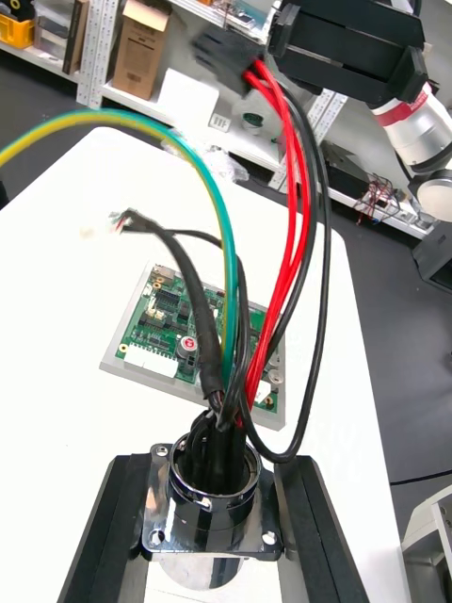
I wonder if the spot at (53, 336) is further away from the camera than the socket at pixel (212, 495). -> Yes
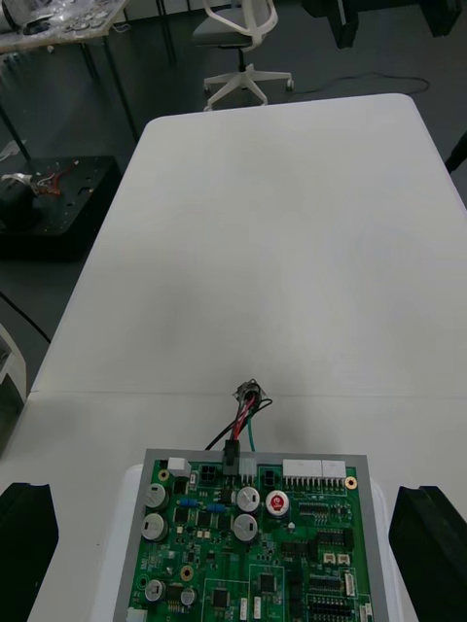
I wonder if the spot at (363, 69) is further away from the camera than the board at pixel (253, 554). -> Yes
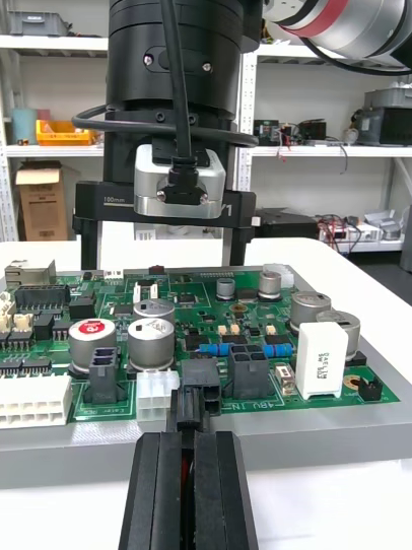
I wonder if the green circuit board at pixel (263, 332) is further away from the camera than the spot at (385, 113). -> No
